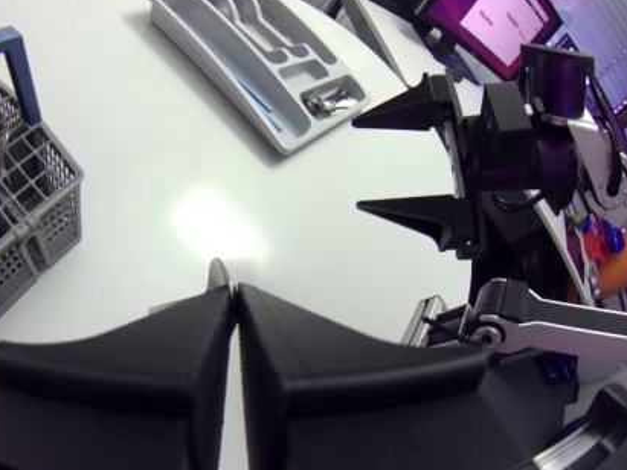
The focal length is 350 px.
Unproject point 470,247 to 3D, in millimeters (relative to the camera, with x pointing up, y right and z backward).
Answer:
(-11, 120, -243)

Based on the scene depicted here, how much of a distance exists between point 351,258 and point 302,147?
179 millimetres

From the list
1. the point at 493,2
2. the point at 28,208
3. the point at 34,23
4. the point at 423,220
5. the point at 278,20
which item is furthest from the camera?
the point at 493,2

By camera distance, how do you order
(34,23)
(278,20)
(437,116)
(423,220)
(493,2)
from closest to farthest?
(423,220) < (437,116) < (34,23) < (278,20) < (493,2)

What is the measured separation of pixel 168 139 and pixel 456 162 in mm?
324

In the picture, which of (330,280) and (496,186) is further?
(330,280)

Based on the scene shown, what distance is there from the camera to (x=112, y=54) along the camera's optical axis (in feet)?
1.258

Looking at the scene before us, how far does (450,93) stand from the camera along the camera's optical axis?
263mm

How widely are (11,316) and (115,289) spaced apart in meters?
0.109

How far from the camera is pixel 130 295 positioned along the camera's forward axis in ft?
0.966

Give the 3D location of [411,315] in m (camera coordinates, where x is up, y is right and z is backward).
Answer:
(-0.119, 0.149, -0.496)

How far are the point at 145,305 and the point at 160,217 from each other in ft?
0.325

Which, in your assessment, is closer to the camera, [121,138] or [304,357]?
[304,357]

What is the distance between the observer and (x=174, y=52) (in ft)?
1.468

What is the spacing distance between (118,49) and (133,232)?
0.971 feet

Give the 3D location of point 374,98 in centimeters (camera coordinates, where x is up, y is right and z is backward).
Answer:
(28.6, 14.1, -69.6)

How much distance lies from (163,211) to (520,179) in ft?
1.148

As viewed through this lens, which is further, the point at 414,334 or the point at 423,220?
the point at 414,334

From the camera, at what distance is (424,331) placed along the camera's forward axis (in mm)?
444

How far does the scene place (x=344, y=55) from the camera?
71.6 centimetres

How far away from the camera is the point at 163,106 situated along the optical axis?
0.399 metres

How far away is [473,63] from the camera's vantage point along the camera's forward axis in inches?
58.26

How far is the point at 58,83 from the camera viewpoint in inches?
12.63
